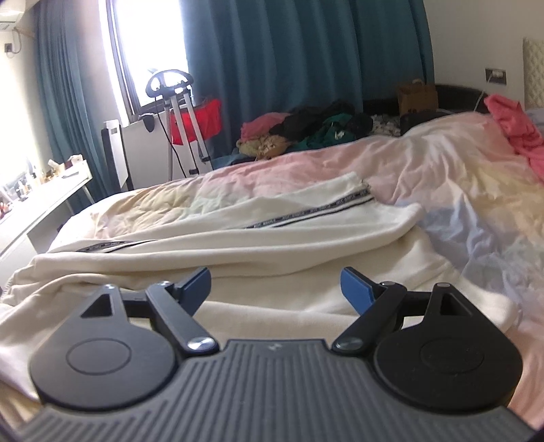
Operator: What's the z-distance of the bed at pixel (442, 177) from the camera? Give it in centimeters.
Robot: 47.3cm
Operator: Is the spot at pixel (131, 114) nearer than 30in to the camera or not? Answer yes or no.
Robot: no
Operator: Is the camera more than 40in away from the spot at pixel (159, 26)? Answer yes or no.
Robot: yes
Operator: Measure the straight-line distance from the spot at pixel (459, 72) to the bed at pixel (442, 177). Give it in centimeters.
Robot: 144.2cm
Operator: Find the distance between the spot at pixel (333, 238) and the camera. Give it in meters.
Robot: 0.361m
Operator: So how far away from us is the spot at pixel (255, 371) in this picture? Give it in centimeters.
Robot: 4.8cm
